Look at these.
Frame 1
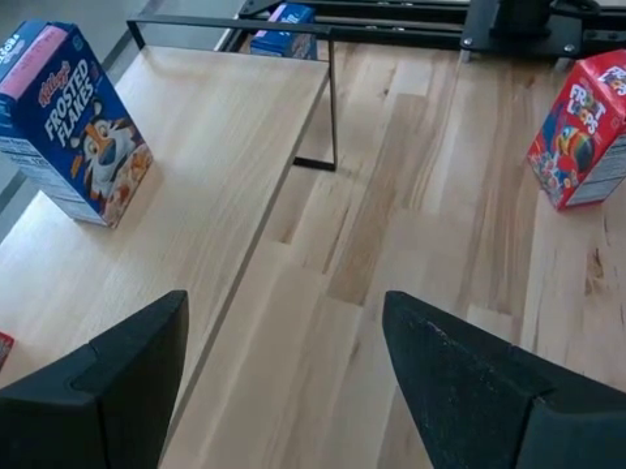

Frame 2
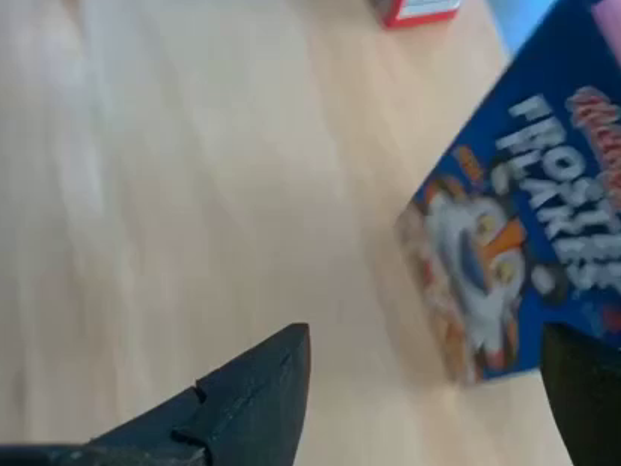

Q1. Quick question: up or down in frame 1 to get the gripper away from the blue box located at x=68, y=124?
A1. Down

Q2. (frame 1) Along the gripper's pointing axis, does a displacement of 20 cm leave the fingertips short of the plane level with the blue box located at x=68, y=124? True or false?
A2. False

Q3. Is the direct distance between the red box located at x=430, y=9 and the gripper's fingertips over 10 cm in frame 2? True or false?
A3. True

